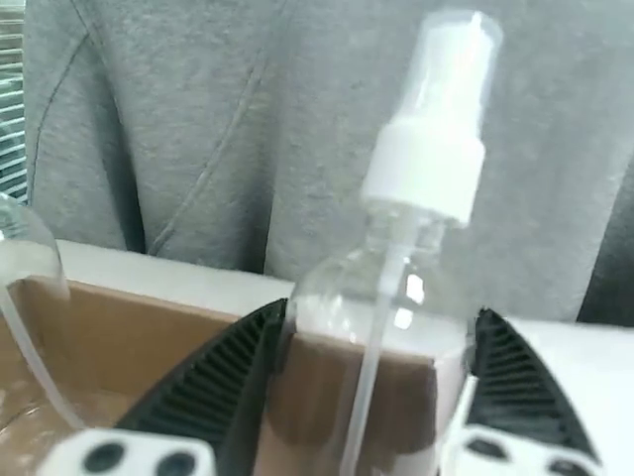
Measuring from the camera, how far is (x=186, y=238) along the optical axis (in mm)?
298

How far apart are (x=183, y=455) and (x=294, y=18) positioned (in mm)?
196

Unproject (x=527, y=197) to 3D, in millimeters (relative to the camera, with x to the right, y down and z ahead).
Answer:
(95, -19, 211)

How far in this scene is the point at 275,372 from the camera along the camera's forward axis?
117 mm

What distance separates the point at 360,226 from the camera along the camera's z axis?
0.768 ft

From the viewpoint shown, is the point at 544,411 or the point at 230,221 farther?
the point at 230,221

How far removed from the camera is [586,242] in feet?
0.718

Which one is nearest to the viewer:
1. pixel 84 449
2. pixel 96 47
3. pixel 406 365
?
pixel 84 449

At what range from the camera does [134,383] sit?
7.20 inches

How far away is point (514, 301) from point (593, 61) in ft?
0.384

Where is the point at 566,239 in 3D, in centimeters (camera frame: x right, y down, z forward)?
(11.6, 0.1, 21.7)

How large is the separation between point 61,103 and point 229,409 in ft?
0.898

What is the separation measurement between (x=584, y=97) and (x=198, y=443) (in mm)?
202

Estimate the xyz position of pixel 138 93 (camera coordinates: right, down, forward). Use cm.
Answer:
(-11.2, -8.6, 26.8)

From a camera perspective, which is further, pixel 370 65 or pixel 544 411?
pixel 370 65

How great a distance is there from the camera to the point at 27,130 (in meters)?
0.290

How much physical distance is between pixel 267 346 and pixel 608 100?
181 mm

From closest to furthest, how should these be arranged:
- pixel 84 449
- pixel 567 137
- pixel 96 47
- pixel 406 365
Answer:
pixel 84 449, pixel 406 365, pixel 567 137, pixel 96 47

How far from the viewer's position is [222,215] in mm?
283

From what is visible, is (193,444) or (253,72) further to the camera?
(253,72)

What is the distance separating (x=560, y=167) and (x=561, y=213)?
0.074 ft

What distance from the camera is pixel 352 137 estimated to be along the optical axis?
0.219 m

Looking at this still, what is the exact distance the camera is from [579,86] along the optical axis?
0.192 m
